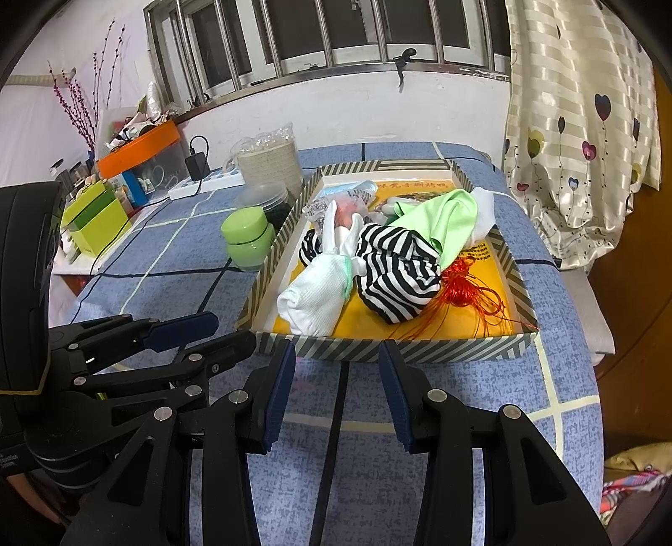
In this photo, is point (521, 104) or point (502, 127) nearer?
point (521, 104)

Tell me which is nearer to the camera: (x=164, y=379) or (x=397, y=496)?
(x=164, y=379)

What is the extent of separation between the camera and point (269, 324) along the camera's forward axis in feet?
0.741

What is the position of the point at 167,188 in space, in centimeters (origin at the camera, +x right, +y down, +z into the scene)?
(-54.0, -30.1, 66.5)

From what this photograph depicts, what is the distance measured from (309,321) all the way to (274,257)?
0.100m

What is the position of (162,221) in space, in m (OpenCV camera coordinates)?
(-0.380, -0.132, 0.466)

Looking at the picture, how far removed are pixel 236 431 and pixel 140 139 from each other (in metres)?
0.785

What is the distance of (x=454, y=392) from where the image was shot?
6.13 inches

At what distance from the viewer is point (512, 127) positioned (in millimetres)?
466

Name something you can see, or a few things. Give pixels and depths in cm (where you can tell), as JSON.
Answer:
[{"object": "shallow striped-rim box", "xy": [378, 349]}, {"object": "green lidded jar", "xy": [248, 239], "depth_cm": 25.8}, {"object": "charger", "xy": [201, 176], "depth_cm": 53.9}, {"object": "white sock", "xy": [315, 294], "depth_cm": 18.0}, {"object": "red tassel cord", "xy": [465, 285]}, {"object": "curtain", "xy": [579, 139]}]

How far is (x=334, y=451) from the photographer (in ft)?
0.457

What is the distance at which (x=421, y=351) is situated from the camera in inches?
6.37

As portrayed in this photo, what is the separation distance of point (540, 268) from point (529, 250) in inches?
1.11

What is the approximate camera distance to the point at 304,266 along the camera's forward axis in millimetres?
261

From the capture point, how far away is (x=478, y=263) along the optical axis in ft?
0.756

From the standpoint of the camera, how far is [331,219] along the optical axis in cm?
21.5

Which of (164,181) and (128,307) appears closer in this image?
(128,307)
